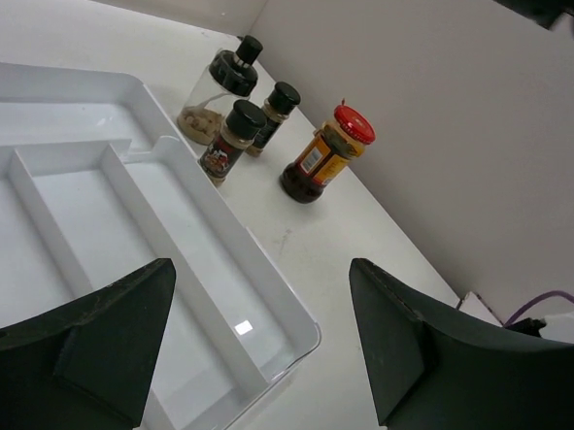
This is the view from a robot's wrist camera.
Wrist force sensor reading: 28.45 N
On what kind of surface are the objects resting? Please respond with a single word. Tabletop
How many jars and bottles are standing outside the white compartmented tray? Four
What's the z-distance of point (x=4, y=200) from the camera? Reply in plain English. The depth at point (x=4, y=200) is 287 mm.
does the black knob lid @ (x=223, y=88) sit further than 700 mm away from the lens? no
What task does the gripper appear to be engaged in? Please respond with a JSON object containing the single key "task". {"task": "sorting jars and bottles into a compartmented tray"}
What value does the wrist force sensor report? 28.45 N
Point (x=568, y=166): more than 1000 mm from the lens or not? no
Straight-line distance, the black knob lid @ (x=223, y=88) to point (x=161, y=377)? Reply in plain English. The black knob lid @ (x=223, y=88) and point (x=161, y=377) sit about 319 mm from each other.
